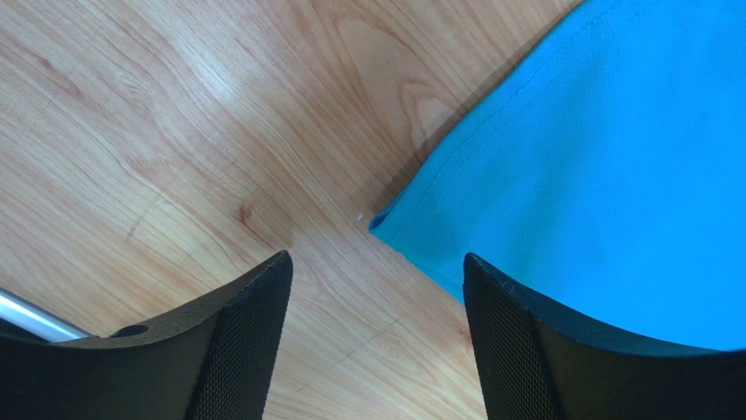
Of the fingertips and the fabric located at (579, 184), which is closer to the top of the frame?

the fabric located at (579, 184)

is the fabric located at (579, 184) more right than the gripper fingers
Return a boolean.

true

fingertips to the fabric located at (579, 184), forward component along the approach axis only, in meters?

0.039 m

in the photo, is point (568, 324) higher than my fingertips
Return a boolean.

false

